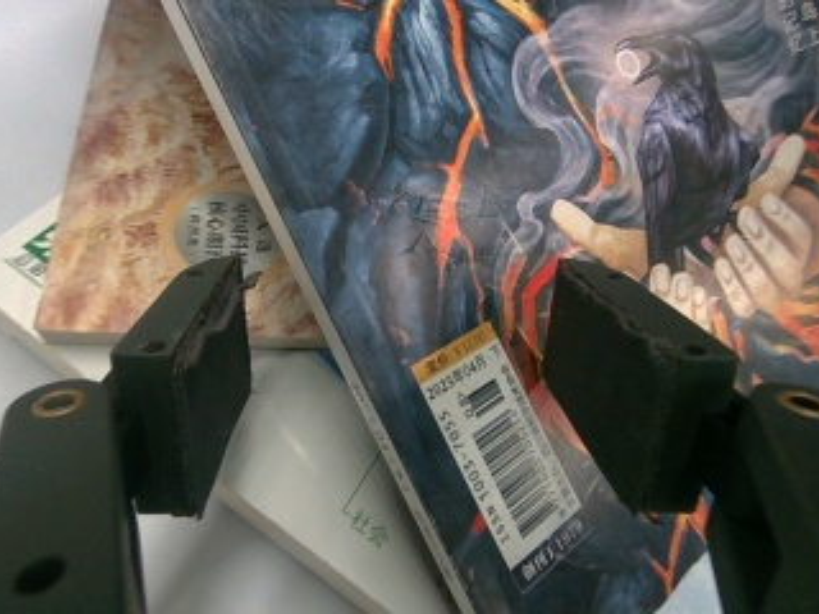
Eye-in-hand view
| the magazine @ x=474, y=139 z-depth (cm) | 11 |
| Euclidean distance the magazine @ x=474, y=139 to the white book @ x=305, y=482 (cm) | 8 |
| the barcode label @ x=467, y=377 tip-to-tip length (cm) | 4 |
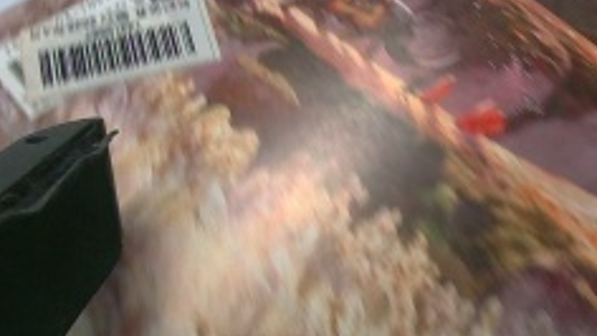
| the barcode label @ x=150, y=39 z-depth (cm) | 12 |
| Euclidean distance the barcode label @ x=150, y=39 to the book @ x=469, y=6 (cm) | 8 |
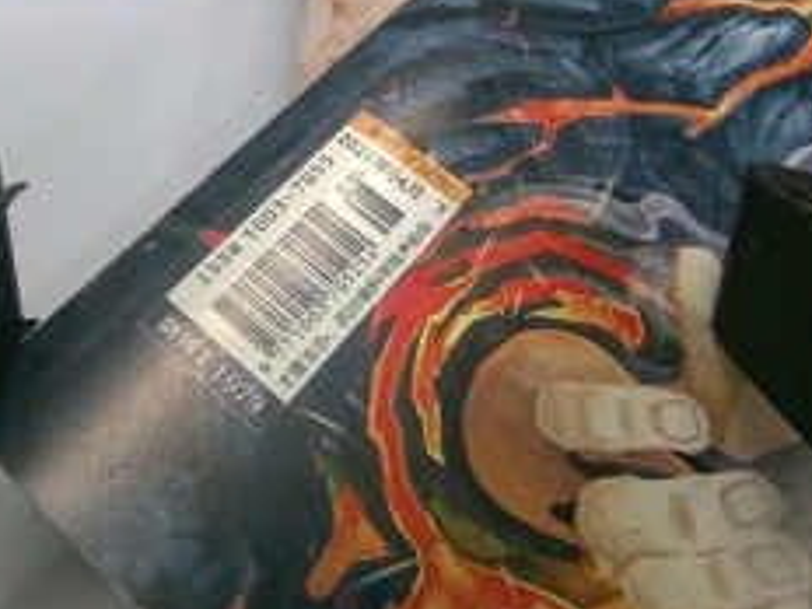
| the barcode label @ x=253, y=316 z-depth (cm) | 9 |
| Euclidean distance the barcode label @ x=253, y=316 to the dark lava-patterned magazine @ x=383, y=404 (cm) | 2 |
